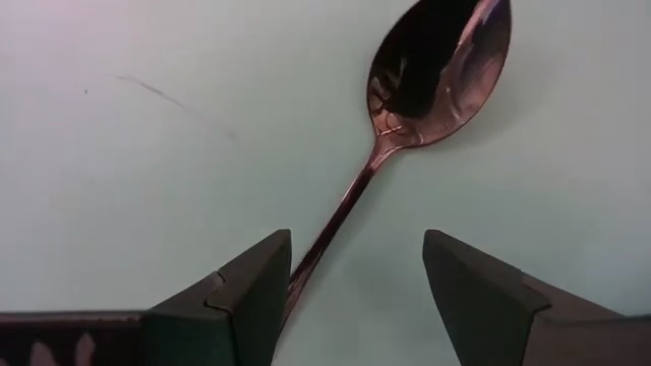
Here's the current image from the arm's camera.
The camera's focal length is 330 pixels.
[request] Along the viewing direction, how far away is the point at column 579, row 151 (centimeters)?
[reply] 11.6 cm
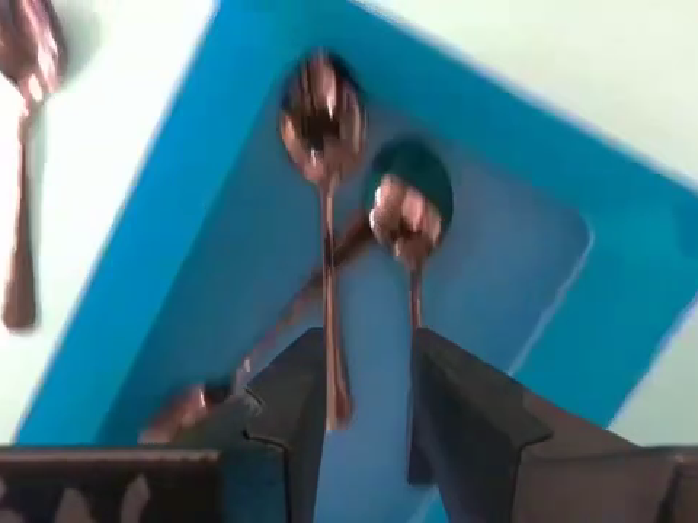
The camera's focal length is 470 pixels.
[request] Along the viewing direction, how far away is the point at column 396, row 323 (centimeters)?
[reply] 23.2 cm
